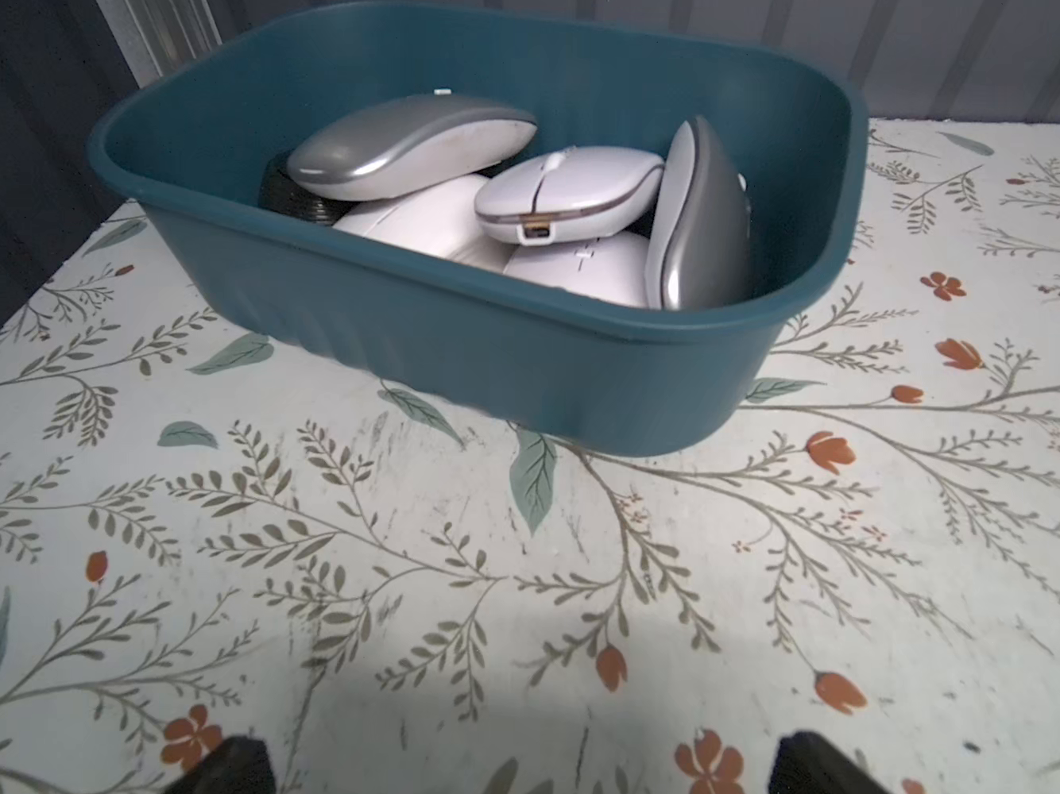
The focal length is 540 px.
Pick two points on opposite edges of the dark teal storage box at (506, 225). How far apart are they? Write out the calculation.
Actual span ~ 21.7 cm
Opposite edges: (94, 168), (838, 272)
Span in the image = sqrt((838 - 94)**2 + (272 - 168)**2) = 751 px
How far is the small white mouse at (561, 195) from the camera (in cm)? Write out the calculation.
Actual span ~ 6.2 cm
Opposite edges: (475, 206), (659, 183)
Span in the image = sqrt((659 - 475)**2 + (206 - 183)**2) = 185 px
Distance = focal length * actual span / span in the image = 540 * 6.2 / 185 = 18.1 cm
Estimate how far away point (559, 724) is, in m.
0.13
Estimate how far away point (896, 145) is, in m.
0.28
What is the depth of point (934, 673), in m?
0.14
